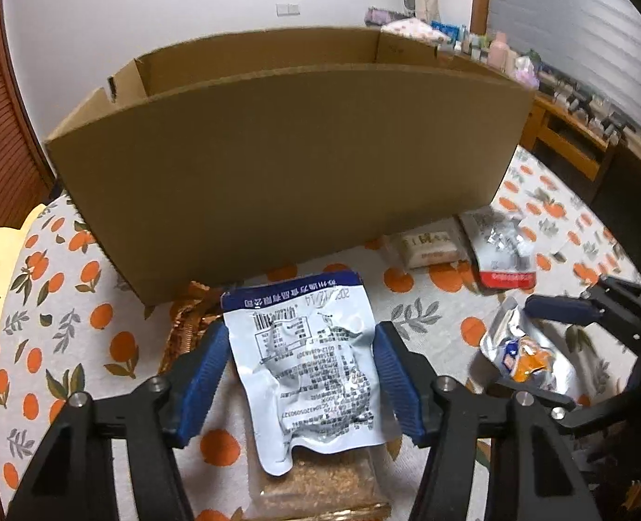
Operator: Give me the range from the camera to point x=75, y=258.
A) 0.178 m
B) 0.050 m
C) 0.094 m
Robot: A) 0.178 m
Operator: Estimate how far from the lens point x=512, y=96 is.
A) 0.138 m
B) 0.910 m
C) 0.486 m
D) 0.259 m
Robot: A) 0.138 m
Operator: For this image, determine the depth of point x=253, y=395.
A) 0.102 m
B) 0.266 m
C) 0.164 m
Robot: A) 0.102 m
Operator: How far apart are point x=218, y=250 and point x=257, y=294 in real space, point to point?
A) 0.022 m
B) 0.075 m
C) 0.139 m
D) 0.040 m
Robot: D) 0.040 m
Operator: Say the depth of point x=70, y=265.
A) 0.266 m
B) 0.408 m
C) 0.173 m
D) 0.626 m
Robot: C) 0.173 m
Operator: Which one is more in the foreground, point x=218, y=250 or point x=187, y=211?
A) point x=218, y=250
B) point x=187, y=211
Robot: B) point x=187, y=211
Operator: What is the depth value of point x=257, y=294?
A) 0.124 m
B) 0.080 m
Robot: A) 0.124 m
